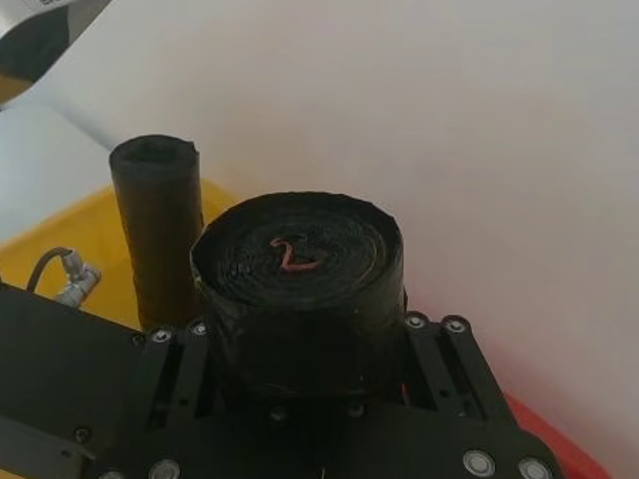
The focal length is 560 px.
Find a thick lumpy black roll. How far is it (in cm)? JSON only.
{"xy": [297, 270], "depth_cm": 12.6}
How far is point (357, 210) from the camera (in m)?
0.141
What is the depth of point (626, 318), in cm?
25.5
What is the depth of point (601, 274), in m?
0.256
